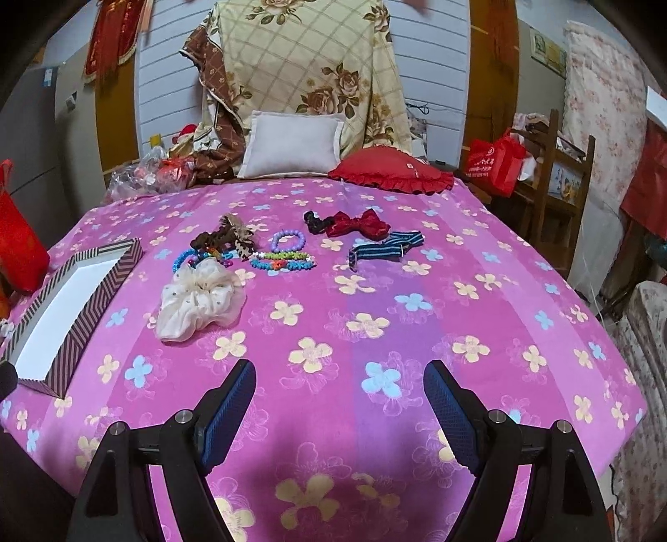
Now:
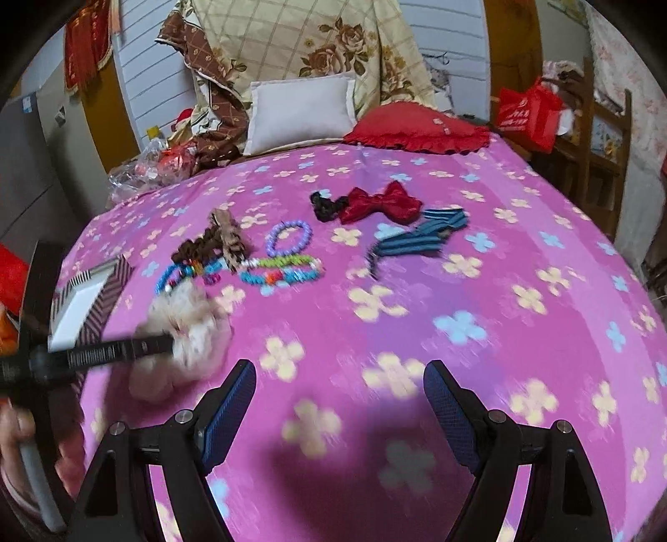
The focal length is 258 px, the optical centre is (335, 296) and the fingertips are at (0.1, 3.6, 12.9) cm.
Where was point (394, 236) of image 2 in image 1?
[367, 245]
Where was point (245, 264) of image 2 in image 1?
[255, 254]
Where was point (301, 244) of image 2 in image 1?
[299, 246]
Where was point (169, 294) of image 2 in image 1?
[193, 267]
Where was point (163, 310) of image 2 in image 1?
[188, 276]
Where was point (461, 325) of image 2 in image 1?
[414, 301]
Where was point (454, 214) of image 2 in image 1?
[413, 235]
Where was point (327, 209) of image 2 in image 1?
[317, 225]
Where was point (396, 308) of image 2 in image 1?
[368, 288]
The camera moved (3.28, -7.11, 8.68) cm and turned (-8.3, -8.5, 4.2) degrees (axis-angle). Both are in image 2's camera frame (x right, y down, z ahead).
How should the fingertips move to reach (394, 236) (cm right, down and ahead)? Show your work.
In image 1: (367, 245)
Lens distortion: small
Corrected for the turn = (367, 245) rotated by (8.3, 8.5, -4.2) degrees = (404, 199)
Shift in y = 199 - 236 = -37 px
Pixels from centre = 199 - 296 = -97 px
Depth = (focal length * move down - pixels from centre * move ahead) / shift = (258 * (-7.11) - (-97) * 8.68) / (-37) = (-1834.38 - (-841.96)) / (-37) = -992.42 / (-37) = 26.8 cm
Right of the camera ~ 6.4 cm
Down from the camera ~ -6.5 cm
Offset = (right, down, depth) - fingertips = (6.4, -6.5, 26.8) - (0.1, 3.6, 12.9) = (6.3, -10.1, 13.9) cm
Between the fingers? no
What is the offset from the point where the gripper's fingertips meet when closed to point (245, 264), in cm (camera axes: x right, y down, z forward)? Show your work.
In image 1: (255, 254)
Lens distortion: small
Corrected for the turn = (255, 254) rotated by (8.3, 8.5, -4.2) degrees = (289, 221)
Shift in x = 289 - 245 = 44 px
Pixels from centre = 289 - 335 = -46 px
Depth = (focal length * move right - pixels from centre * move ahead) / shift = (258 * 3.28 - (-46) * 8.68) / 44 = (846.24 - (-399.28)) / 44 = 1245.52 / 44 = 28.3 cm
Right of the camera ~ -10.3 cm
Down from the camera ~ -3.7 cm
Offset = (right, down, depth) - fingertips = (-10.3, -3.7, 28.3) - (0.1, 3.6, 12.9) = (-10.4, -7.3, 15.4) cm
Between the fingers? no
